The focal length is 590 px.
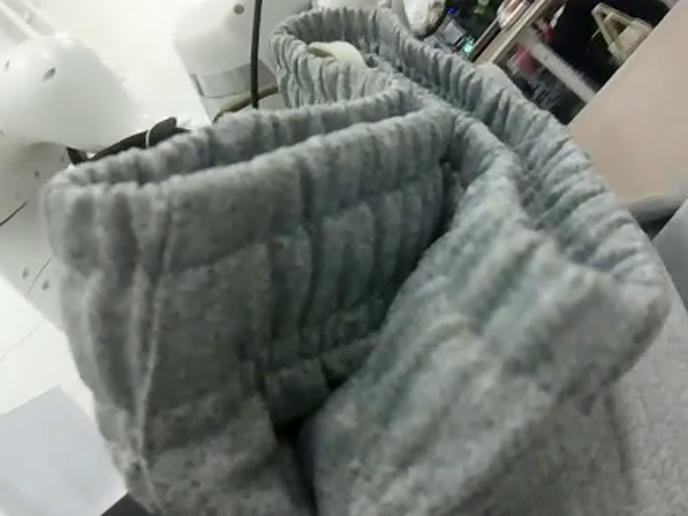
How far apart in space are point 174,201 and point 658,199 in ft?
1.249

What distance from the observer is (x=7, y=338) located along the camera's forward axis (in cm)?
297.5

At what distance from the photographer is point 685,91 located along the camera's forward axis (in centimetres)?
43.0

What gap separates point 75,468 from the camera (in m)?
0.956

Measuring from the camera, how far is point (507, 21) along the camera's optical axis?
6.637ft

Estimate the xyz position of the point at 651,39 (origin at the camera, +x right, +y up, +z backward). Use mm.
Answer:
(355, 250, -580)

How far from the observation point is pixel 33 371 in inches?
116.70

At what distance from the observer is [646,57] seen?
1.848 ft

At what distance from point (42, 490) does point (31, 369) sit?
99.36 inches

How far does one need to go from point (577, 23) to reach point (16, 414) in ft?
9.878

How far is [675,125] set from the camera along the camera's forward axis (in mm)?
411

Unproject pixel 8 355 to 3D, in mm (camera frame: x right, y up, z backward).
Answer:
(-1888, -560, -2912)

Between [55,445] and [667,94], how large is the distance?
1.092 metres

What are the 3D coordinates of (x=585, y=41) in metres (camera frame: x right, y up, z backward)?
(1.298, 1.161, -2.827)

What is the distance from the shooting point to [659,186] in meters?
0.382

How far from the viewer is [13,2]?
4.123m
